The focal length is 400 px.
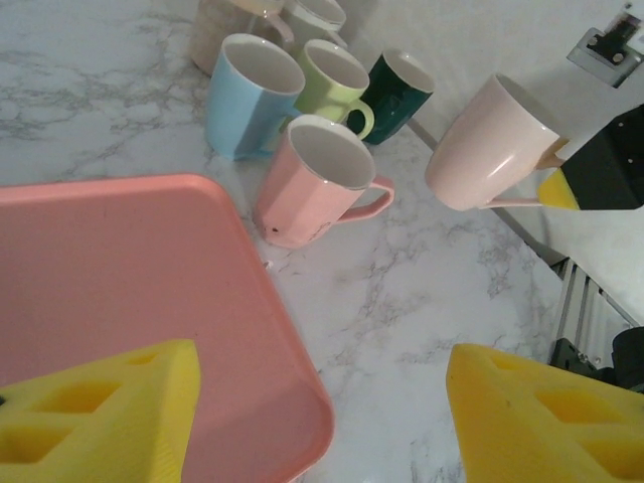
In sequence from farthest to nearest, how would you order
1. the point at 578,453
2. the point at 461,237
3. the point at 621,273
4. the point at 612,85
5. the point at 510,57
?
the point at 621,273 → the point at 510,57 → the point at 461,237 → the point at 612,85 → the point at 578,453

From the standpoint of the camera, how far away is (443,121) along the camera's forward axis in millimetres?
707

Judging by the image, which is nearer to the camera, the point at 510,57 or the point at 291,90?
the point at 291,90

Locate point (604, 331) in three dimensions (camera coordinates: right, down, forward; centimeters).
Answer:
(44.0, 14.2, 60.4)

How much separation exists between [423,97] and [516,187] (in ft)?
0.98

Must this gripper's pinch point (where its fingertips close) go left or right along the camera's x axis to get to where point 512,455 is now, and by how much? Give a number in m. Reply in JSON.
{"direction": "right", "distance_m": 0.031}

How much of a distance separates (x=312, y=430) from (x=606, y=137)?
0.30 m

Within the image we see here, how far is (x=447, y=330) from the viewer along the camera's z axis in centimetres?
43.8

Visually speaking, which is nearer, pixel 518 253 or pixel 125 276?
pixel 125 276

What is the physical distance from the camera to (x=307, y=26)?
0.47m

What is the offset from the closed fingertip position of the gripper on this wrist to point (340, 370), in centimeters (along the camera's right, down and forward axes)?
(1.7, 8.6, 25.1)

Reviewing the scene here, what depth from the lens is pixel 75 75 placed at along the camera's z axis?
38.4cm

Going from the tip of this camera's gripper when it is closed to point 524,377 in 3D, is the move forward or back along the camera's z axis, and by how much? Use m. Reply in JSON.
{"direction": "back", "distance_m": 0.022}

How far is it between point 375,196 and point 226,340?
0.924 ft

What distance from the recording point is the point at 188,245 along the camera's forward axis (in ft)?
1.11

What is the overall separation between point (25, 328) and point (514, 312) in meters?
0.52

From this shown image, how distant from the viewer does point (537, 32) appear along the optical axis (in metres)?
0.57

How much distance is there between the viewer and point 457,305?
0.47 metres

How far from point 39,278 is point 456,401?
0.29 meters

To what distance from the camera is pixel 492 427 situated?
72 mm

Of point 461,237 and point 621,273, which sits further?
point 621,273

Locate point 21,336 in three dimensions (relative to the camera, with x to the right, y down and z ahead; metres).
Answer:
(-0.189, 0.061, 0.247)

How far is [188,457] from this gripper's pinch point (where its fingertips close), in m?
0.21

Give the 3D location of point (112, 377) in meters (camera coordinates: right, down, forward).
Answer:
(-0.038, 0.025, 0.072)

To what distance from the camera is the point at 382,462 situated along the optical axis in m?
0.32

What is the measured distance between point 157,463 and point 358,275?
353 mm

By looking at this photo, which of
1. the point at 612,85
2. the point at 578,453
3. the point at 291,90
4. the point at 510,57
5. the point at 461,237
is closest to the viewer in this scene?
the point at 578,453
